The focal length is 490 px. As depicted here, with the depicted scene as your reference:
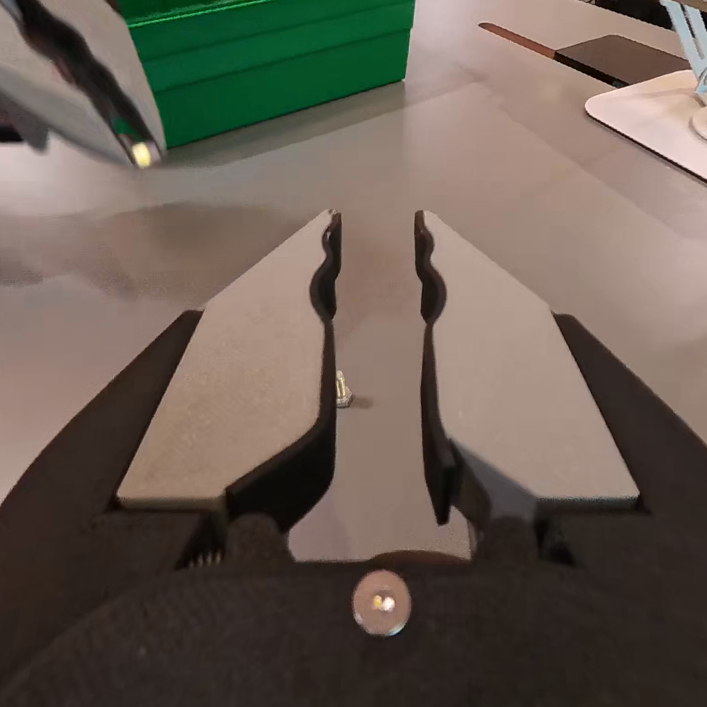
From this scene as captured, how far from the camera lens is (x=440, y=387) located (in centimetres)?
8.0

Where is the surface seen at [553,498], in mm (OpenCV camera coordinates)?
(26, 17, 67)

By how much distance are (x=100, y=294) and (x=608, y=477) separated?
1.002 ft

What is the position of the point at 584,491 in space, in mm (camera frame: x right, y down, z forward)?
(30, 17, 67)

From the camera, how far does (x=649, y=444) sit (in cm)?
7.1

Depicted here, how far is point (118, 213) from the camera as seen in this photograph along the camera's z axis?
0.354 m

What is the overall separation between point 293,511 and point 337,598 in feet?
0.083

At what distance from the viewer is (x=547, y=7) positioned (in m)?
0.577

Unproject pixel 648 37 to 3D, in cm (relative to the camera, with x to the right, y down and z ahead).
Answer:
(34.5, -36.8, 49.7)

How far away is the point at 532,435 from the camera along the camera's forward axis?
0.240 feet

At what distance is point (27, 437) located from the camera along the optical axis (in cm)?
25.2

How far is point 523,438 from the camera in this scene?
0.073 meters

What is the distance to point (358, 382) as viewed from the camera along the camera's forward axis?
0.839ft

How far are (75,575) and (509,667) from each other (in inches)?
1.85

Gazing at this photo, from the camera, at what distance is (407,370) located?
0.846ft
